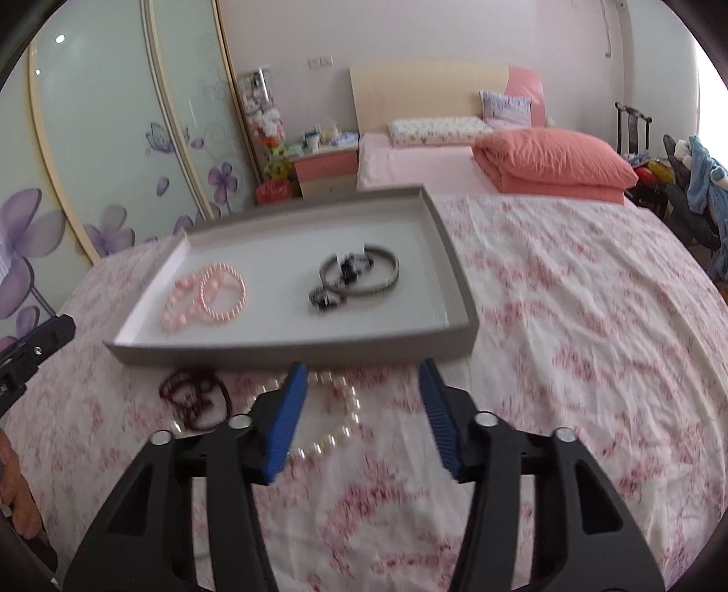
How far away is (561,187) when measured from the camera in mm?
830

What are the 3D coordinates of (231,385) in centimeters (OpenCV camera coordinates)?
(-9.4, 6.4, 17.7)

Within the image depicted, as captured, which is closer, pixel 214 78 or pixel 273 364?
pixel 273 364

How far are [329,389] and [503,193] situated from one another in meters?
1.086

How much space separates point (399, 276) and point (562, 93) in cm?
259.0

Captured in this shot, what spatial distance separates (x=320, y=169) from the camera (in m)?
1.736

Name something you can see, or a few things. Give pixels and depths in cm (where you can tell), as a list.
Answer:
- floral cloth (568, 342): 16.0 cm
- grey tray (290, 353): 16.3 cm
- maroon bracelet (193, 399)

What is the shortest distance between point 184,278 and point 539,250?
0.374 meters

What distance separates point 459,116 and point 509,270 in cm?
199.7

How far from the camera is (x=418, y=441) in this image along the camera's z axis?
13.7cm

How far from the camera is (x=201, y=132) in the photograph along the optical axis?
4.191ft

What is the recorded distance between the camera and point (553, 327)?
0.566ft

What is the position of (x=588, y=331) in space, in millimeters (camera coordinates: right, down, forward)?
(171, 27, 161)

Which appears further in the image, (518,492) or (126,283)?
(126,283)

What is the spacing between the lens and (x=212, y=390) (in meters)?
0.175

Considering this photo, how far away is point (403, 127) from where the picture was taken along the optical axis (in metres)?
1.507

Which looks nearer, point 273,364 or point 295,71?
point 273,364

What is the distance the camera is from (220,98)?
141.2 centimetres
